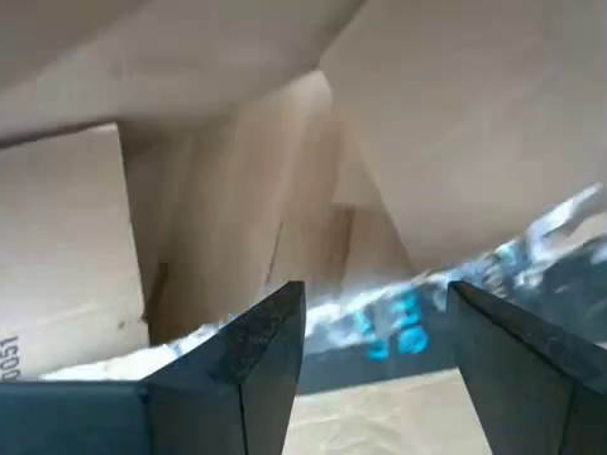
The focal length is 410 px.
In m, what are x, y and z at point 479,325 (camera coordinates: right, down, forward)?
(0.037, 0.021, 0.083)

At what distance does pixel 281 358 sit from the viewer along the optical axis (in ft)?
0.259

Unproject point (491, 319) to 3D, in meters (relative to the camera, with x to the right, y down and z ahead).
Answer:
(0.037, 0.018, 0.078)

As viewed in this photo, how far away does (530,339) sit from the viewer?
0.222 ft

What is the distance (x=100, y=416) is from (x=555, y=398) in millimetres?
61

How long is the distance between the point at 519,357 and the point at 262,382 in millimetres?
45

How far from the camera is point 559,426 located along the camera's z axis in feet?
0.191

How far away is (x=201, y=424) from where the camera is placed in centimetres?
4.6

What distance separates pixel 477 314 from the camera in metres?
0.084

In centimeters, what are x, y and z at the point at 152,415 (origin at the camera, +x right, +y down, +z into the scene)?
(-1.3, 1.6, 3.6)

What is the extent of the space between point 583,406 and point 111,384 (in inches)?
2.31

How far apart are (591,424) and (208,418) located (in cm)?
5.0

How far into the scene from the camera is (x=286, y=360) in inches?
3.25

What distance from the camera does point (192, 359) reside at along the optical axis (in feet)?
0.215

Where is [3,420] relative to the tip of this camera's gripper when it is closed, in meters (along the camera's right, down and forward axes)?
(-0.046, -0.003, -0.071)

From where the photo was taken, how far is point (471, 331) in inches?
3.44

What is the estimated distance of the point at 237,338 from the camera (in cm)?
7.3

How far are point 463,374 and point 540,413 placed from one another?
3.0cm

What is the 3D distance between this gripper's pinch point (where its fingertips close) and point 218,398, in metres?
0.066
